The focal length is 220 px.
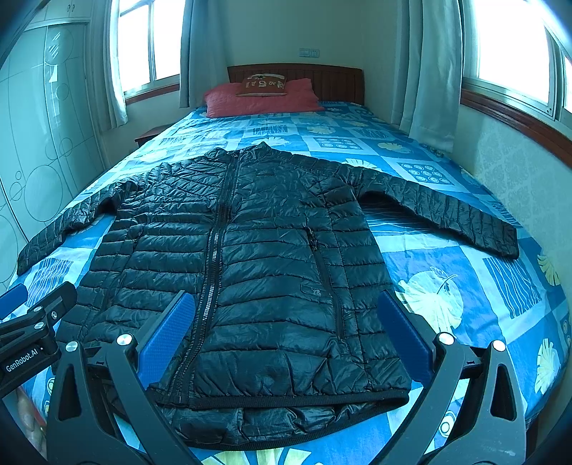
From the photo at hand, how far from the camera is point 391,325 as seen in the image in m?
0.090

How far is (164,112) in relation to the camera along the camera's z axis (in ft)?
5.251

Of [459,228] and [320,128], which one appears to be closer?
[459,228]

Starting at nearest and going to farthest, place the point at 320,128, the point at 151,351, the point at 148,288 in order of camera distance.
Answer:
1. the point at 151,351
2. the point at 148,288
3. the point at 320,128

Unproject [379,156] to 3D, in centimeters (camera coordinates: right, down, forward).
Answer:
(31.5, -25.1, 66.8)

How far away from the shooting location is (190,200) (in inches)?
16.32

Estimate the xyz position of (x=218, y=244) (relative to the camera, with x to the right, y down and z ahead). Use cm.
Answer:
(-10.3, 2.1, 32.2)

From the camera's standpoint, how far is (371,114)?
54.06 inches

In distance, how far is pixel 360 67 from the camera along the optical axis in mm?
1418

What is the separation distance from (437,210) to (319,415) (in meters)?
0.427

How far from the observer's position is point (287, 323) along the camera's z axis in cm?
20.9

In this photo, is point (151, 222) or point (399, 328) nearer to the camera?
point (399, 328)

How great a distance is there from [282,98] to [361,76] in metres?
0.796

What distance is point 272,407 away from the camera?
0.463 feet

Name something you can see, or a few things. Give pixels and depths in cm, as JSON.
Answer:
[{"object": "bed", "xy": [432, 253], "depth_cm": 31.9}, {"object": "red pillow", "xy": [261, 98], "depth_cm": 127.5}, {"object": "blue patterned bedspread", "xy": [447, 286], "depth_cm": 26.6}]

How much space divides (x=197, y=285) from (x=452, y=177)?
0.772m

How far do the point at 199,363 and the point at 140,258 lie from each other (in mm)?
205

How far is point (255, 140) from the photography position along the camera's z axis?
780mm
